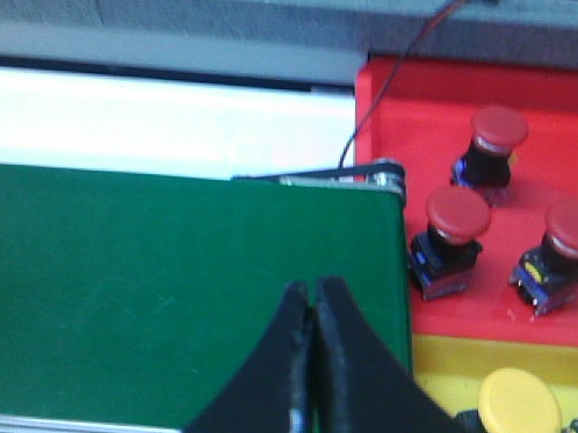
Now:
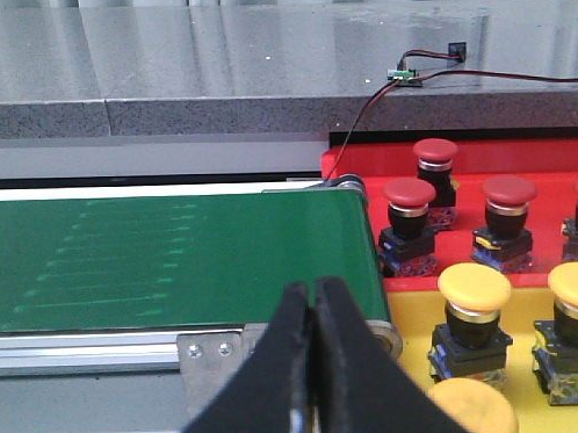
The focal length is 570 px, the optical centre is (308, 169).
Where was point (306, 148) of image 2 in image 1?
[339, 57]
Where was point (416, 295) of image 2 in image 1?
[445, 340]
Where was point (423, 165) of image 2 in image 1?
[478, 142]
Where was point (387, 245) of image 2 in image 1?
[420, 257]
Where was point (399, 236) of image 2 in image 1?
[436, 254]
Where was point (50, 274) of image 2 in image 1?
[28, 313]
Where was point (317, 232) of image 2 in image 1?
[342, 272]
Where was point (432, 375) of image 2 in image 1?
out of view
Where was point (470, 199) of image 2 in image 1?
[523, 153]
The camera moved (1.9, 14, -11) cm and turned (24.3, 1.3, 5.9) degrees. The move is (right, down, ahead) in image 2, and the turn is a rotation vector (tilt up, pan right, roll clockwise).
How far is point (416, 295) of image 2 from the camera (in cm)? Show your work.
In image 1: (445, 340)
Lens distortion: small
Corrected for the turn = (445, 340) rotated by (-24.3, -1.3, -5.9) degrees = (501, 641)
Parallax in y = 641 - 295 = 346 px
Pixels from centre = 641 - 169 = 472 px
Depth = (focal length * move down - pixels from centre * move ahead) / parallax = (570 * 14 - 472 * (-11)) / 346 = (7980 - (-5192)) / 346 = 13172 / 346 = 38.1 cm
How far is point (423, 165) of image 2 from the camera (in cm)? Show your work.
In image 1: (478, 142)
Lens distortion: small
Corrected for the turn = (478, 142) rotated by (-24.3, -1.3, -5.9) degrees = (484, 375)
Parallax in y = 375 - 165 = 210 px
Pixels from centre = 375 - 169 = 206 px
Depth = (focal length * move down - pixels from centre * move ahead) / parallax = (570 * 14 - 206 * (-11)) / 210 = (7980 - (-2266)) / 210 = 10246 / 210 = 48.8 cm
